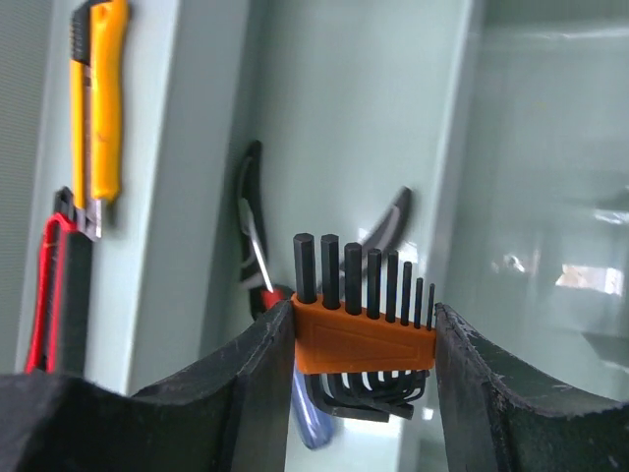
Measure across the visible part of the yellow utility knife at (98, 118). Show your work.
True size ≈ 2.9 cm
Edges: (72, 117), (121, 120)
Size in the image = √((121 - 72)² + (120 - 117)²) = 49 px
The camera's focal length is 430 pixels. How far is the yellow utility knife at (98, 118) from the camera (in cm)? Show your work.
Depth = focal length · true size / size in the image = 430 · 2.9 / 49 = 25.4 cm
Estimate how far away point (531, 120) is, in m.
0.36
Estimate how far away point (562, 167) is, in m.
0.35
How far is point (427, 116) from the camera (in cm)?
25.5
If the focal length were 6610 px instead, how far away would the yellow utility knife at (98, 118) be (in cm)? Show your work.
Depth = focal length · true size / size in the image = 6610 · 2.9 / 49 = 391.2 cm
